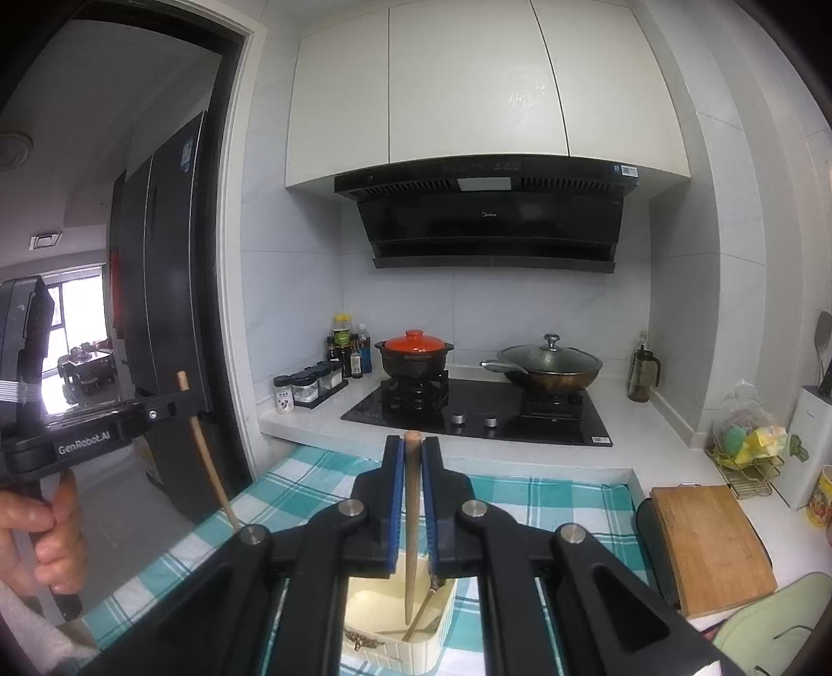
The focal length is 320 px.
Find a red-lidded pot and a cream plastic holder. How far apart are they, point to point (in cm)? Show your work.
Red-lidded pot: pixel (414, 355), depth: about 91.8 cm
Cream plastic holder: pixel (374, 618), depth: about 34.1 cm
Gap across the image: about 38.4 cm
Depth gap = 91.8 - 34.1 = 57.7 cm
Total distance = sqrt(gap across the image^2 + depth gap^2) = sqrt(38.4^2 + 57.7^2) = 69.3 cm
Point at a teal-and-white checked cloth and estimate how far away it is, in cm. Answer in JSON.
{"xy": [313, 477], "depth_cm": 69.5}
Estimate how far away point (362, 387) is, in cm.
114.1
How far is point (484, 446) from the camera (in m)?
0.722
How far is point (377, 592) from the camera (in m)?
0.386
